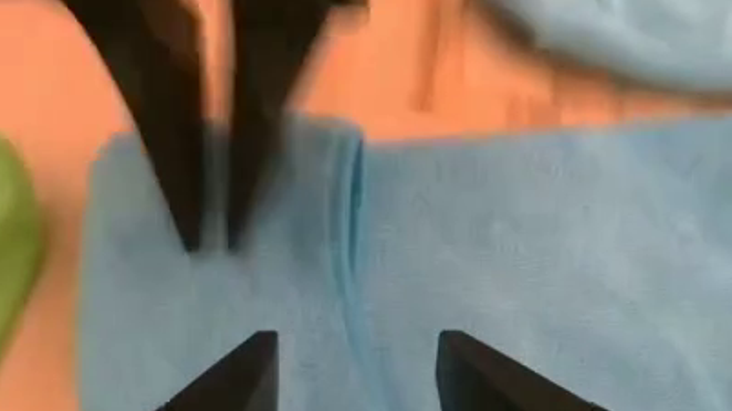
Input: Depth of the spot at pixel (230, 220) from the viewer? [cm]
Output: That's 15.1cm.
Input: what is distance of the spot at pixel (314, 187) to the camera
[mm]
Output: That's 217mm.
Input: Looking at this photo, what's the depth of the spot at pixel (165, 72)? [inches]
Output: 5.5in or so.
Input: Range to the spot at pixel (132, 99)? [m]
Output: Close to 0.141m.
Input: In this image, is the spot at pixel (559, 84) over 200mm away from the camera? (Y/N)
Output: Y.
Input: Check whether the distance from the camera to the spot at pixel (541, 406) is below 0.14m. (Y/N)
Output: Y.
